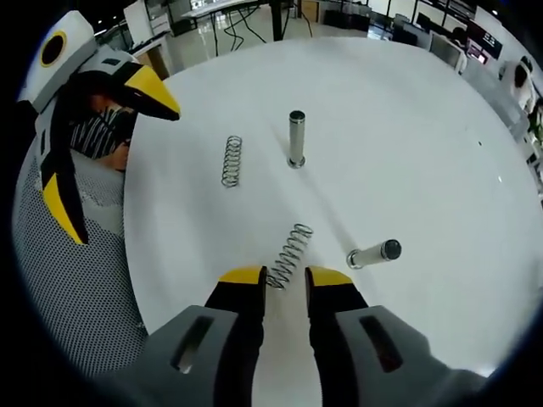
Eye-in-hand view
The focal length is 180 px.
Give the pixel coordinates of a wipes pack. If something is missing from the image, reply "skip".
skip
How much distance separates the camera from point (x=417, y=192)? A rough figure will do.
Maybe 0.15 m.
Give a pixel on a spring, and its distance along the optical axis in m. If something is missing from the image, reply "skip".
(x=288, y=252), 0.13 m
